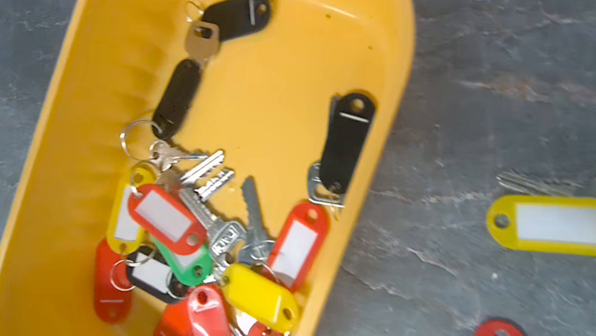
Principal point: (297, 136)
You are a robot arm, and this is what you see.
Query: Give three numbers, x, y, z, in inches: the position of the yellow tag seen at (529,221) relative to the camera, with axes x right, y down, z forward.
Result: (4.0, 1.4, 6.9)
Query: Estimate where the red-tagged key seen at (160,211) is relative to the camera in 3D, returning x, y, z in inches with axes x right, y down, z forward.
Result: (-3.0, 1.6, 9.2)
